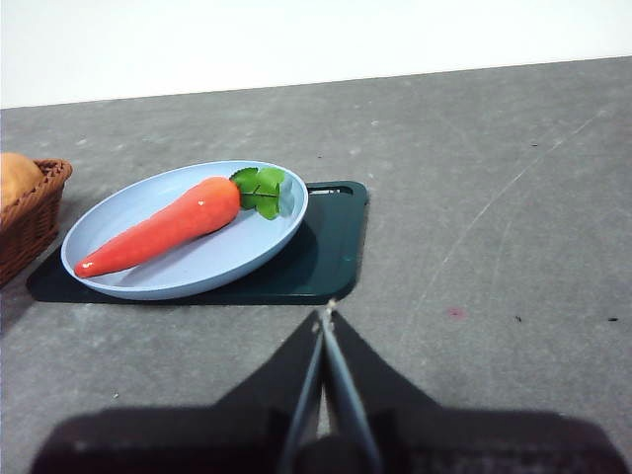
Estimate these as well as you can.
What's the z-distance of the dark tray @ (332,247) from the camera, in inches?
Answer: I'd say 13.8 in.
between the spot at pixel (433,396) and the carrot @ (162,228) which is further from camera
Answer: The carrot @ (162,228) is more distant.
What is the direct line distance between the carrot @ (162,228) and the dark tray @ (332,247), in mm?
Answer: Around 130 mm, point to point.
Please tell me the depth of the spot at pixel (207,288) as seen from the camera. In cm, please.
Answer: I'd estimate 31.2 cm.
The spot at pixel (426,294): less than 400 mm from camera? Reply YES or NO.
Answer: YES
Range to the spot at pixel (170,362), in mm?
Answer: Roughly 283 mm.
